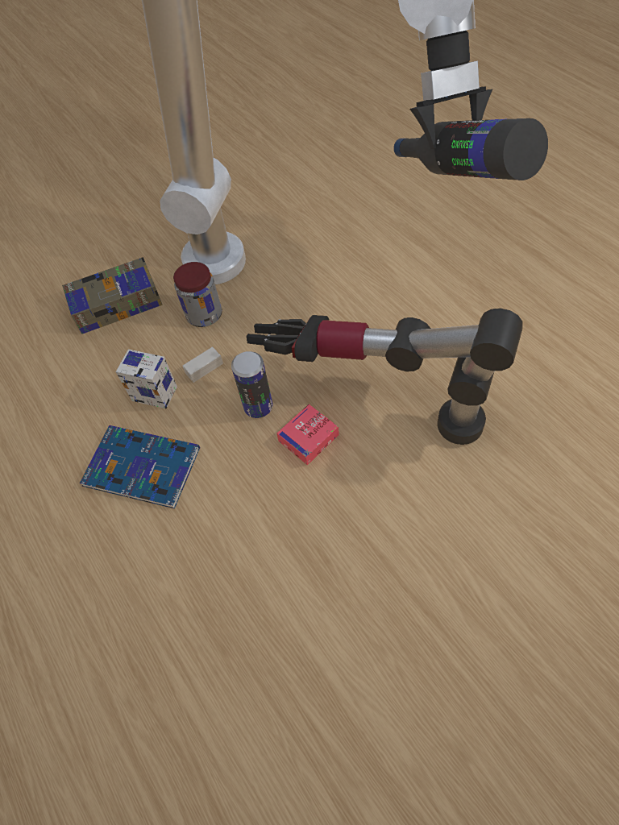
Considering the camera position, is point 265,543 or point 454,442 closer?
point 265,543

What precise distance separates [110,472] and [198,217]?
0.490 m

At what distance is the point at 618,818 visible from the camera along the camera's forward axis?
2.556 ft

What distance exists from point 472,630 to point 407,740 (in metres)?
0.175

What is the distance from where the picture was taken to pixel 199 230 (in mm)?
1196

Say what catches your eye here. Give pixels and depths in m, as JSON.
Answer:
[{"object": "bottle", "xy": [481, 148], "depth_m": 0.856}, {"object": "block", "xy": [202, 364], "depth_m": 1.170}]

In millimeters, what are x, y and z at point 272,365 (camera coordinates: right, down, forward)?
(-71, -89, 1191)

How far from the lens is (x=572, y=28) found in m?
1.729

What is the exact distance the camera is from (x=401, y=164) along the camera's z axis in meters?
1.475

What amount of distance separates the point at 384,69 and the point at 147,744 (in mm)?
1653

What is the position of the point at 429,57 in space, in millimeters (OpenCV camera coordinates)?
(170, -502, 894)

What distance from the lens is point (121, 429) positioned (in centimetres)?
112.5

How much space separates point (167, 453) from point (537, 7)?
5.490ft

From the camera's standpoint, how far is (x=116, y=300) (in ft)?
4.054

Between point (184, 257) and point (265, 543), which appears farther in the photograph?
point (184, 257)

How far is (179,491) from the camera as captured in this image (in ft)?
3.469

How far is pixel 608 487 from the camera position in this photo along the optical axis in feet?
3.319

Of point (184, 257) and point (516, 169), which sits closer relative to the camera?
point (516, 169)
